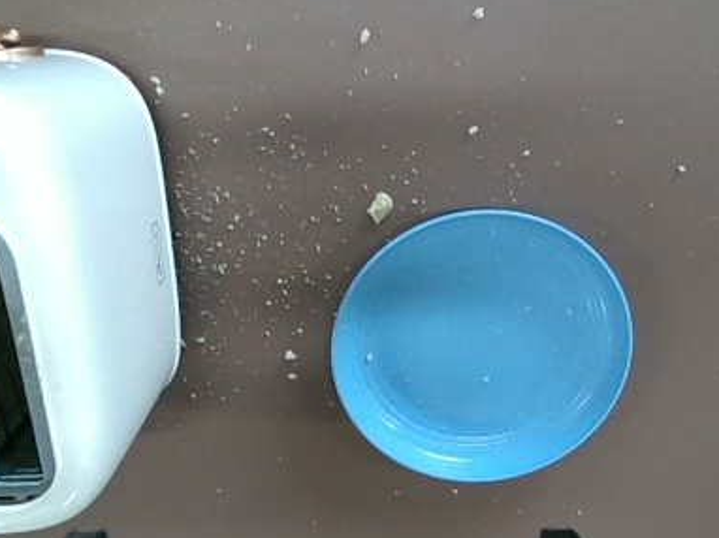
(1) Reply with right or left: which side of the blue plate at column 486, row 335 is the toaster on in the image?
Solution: Left
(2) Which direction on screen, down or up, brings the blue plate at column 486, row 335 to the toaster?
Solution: Up
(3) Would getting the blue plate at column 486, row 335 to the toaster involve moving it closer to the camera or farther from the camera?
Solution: Closer
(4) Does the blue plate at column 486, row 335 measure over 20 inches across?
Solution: No
